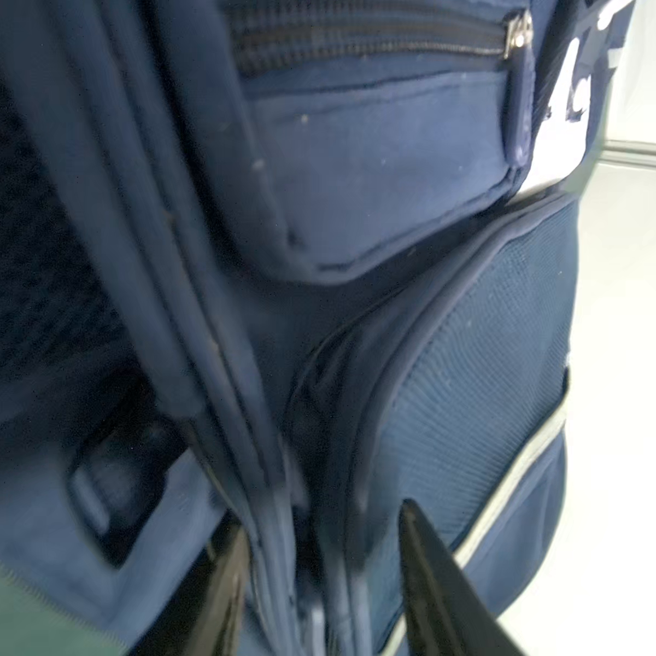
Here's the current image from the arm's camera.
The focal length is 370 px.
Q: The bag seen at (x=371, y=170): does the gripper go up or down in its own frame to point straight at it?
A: up
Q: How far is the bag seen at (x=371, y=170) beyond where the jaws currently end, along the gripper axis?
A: 0.013 m
